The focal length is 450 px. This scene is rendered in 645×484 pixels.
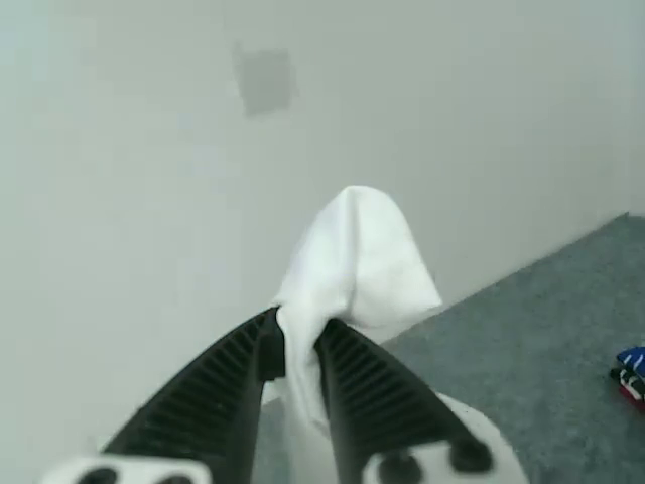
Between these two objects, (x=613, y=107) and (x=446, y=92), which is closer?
(x=446, y=92)

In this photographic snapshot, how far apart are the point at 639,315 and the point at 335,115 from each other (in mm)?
433

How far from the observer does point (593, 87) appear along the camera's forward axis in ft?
2.120

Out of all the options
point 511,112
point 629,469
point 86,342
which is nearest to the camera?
point 629,469

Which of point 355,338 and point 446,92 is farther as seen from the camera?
point 446,92

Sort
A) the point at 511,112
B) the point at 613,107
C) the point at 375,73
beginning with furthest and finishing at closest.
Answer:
the point at 613,107 → the point at 511,112 → the point at 375,73

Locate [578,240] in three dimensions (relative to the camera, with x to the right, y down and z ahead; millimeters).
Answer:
(412, -4, 726)

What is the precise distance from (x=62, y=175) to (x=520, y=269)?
2.003 feet

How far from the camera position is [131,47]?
0.413 m

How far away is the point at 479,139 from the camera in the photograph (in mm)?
590

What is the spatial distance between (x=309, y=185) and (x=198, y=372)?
0.422m

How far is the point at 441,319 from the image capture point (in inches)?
24.89

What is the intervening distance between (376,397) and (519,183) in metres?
0.617

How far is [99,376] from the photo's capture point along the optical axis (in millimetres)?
469

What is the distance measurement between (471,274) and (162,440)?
0.617 m

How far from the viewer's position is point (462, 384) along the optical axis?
1.687 feet

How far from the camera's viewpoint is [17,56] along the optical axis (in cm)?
37.9

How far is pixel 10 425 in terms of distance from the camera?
1.466ft

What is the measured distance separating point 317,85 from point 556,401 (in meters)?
0.411

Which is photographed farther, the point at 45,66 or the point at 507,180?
the point at 507,180

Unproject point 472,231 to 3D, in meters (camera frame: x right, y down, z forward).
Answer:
(0.210, -0.016, 0.628)

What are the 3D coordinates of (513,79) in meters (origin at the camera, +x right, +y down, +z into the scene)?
(0.248, -0.210, 0.585)

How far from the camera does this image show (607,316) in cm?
55.8
